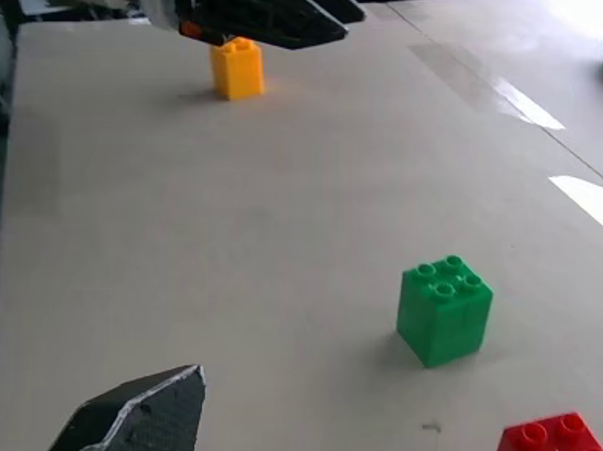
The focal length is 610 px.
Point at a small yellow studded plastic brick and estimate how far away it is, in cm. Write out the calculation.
Position in the image: (239, 68)
Opposite edges: (212, 70), (262, 67)
Apparent size = sqrt((262 - 212)**2 + (70 - 67)**2) = 50 px
Actual size ~ 3.9 cm
Distance from the camera = focal length * actual size / apparent size = 610 * 3.9 / 50 = 47.6 cm
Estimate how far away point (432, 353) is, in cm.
26.8
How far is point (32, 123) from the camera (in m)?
0.444
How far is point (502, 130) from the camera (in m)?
0.447
